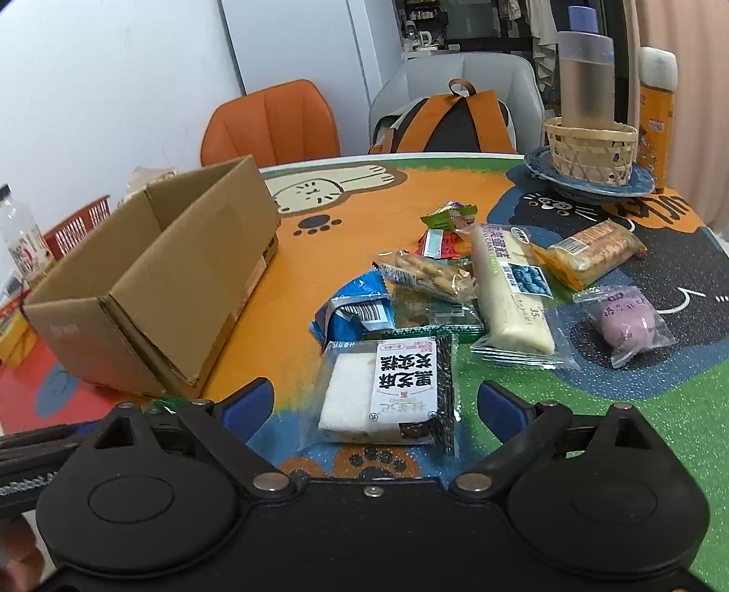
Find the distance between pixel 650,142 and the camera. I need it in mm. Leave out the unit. 275
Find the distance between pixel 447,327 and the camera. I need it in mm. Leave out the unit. 204
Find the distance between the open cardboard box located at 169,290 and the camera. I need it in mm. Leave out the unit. 185
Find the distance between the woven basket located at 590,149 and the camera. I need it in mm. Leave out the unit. 267
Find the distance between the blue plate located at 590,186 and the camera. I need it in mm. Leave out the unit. 275
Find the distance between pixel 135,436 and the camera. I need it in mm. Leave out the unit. 66
